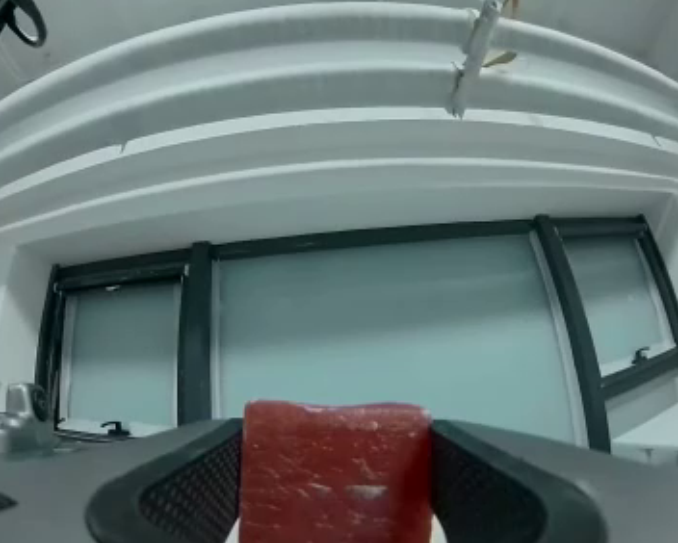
Estimate depth: pixel [522, 232]. Use a full sentence.
Answer: In this image, the depth of pixel [522, 232] is roughly 4.4 feet.
How far away does pixel [334, 310] sit from the point where this was shot? Tell me briefly.
Answer: Measured from the camera, pixel [334, 310] is 3.9 feet away.
Quick one: pixel [532, 235] or pixel [324, 156], which is farther out from the camera? Use a full sentence.
Answer: In this photo, of pixel [324, 156] and pixel [532, 235], the more distant one is pixel [532, 235].
Tell me if pixel [451, 295] is beyond 7 feet from the camera. Return a boolean.
Answer: False
need distance pixel [547, 260] to pixel [324, 156]
Use a full sentence.
Answer: Measured in 3D, the distance from pixel [547, 260] to pixel [324, 156] is 3.7 feet.
